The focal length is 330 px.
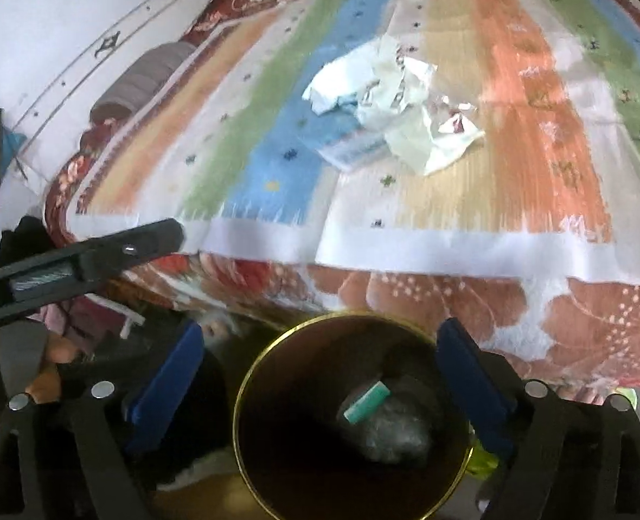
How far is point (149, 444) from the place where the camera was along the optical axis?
7.1cm

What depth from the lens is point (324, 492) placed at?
336mm

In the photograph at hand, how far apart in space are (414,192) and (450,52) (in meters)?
0.289

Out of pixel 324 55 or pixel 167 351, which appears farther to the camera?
pixel 324 55

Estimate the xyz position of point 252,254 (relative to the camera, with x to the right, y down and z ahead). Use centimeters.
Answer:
(-7.5, -0.6, 36.5)

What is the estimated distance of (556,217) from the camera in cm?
24.0

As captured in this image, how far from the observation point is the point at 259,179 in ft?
1.347

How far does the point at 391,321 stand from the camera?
32.1 cm

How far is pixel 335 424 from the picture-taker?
47.0cm

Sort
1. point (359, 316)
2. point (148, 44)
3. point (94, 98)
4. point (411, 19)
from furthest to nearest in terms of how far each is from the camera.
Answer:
point (148, 44) > point (94, 98) > point (411, 19) > point (359, 316)

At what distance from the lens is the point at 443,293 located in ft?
0.897

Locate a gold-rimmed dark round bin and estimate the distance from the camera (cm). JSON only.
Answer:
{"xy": [350, 500], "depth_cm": 32.1}

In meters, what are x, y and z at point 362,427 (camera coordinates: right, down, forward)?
(0.064, 0.253, 0.457)

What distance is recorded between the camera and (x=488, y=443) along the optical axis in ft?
0.237

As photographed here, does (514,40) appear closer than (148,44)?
Yes

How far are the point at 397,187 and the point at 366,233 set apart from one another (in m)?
0.059

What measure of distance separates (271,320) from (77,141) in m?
0.958

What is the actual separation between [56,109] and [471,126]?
3.955 feet
